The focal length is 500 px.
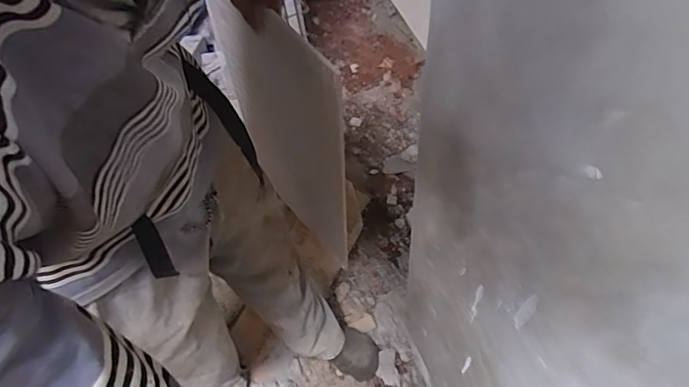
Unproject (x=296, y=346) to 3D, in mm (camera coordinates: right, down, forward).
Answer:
(-104, 345, 1103)

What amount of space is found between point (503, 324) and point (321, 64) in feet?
1.225

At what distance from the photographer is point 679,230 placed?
235 mm

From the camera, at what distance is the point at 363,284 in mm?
1253

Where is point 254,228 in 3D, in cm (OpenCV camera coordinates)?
(-13.7, 5.6, 78.3)

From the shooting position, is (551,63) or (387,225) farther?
(387,225)

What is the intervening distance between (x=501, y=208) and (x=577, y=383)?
0.523 feet

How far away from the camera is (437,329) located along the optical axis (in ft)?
2.678

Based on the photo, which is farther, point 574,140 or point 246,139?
point 246,139

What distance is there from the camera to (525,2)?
29.8 cm

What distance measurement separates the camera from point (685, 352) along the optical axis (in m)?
0.258

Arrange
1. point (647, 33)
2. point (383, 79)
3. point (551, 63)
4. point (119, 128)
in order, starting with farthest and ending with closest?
point (383, 79), point (119, 128), point (551, 63), point (647, 33)

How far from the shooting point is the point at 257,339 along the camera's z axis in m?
1.216

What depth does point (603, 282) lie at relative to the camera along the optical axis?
31.3cm

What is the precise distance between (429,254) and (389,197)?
0.686 meters

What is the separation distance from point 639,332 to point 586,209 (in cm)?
8.3

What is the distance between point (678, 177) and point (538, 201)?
0.135m

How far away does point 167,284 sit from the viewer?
635 mm

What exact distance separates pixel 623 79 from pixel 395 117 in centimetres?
129.4

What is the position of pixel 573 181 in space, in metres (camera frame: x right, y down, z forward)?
(0.148, -0.007, 0.310)

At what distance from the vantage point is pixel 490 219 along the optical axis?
460 mm

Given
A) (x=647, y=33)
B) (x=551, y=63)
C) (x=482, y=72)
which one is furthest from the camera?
(x=482, y=72)

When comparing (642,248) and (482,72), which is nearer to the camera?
(642,248)
